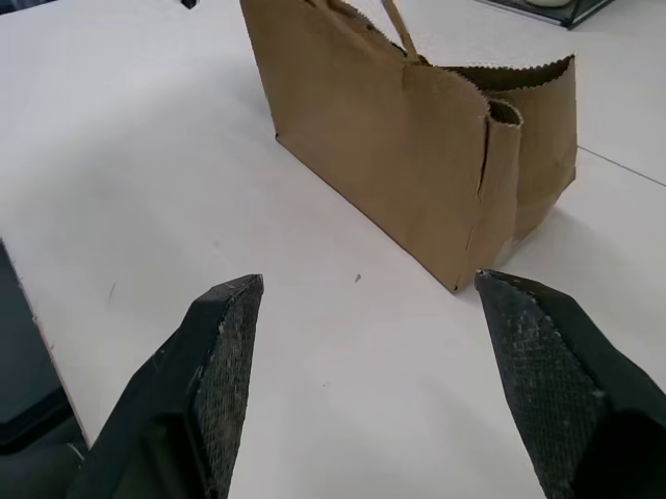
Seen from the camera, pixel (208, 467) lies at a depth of 6.4 centimeters.
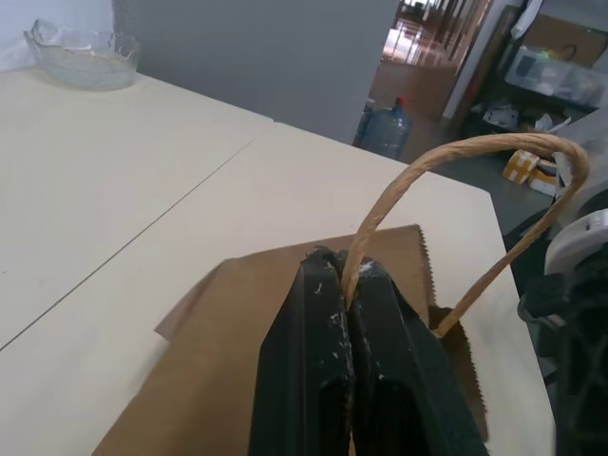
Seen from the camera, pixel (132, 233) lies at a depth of 34.5 centimeters.
